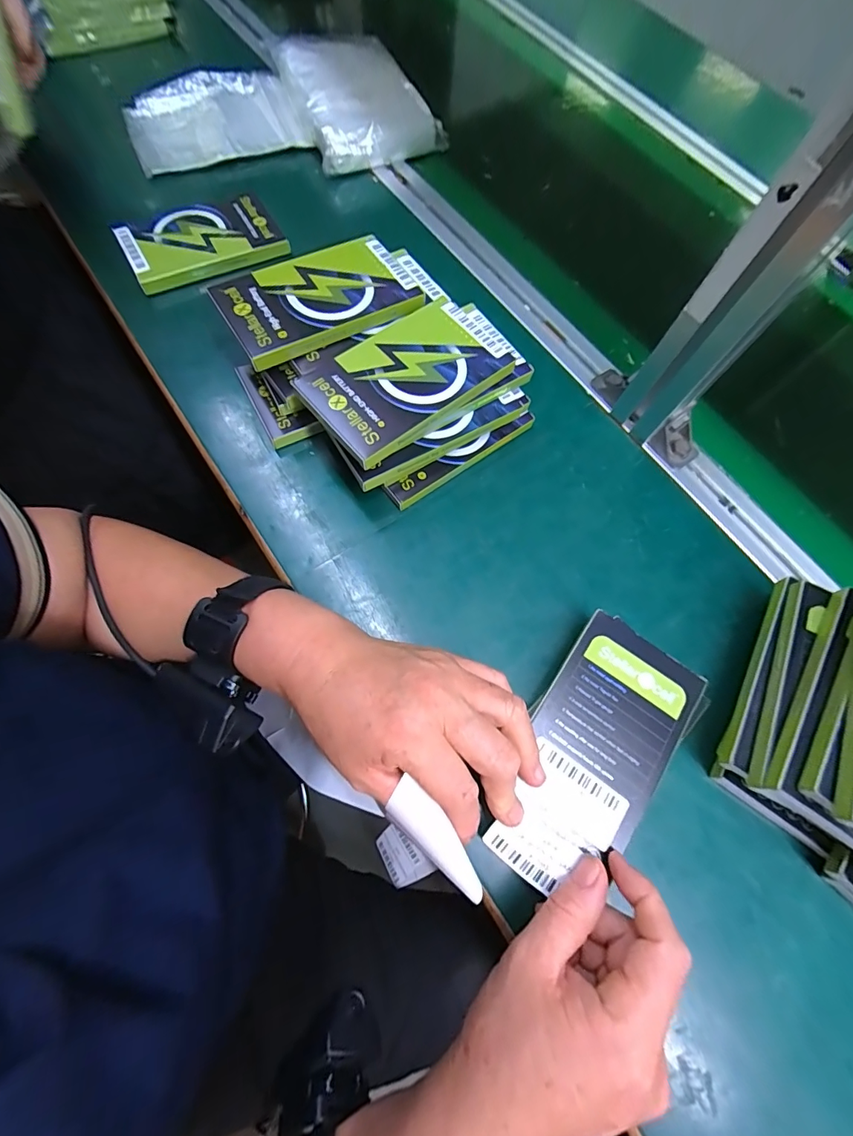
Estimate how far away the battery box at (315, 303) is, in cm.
30.7
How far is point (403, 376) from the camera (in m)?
0.287
